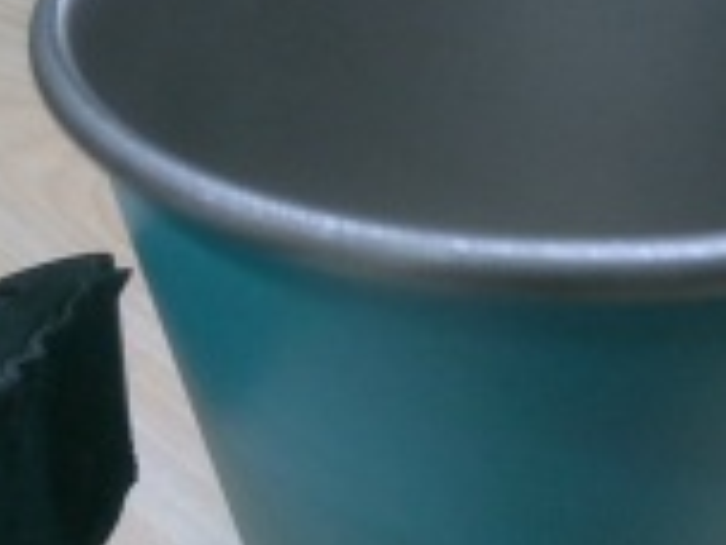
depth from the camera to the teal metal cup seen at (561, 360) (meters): 0.054
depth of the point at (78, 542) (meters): 0.086
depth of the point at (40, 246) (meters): 0.255
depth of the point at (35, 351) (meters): 0.077
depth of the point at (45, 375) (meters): 0.078
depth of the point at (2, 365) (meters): 0.074
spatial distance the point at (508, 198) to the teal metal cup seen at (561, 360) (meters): 0.076
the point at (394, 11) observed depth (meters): 0.118
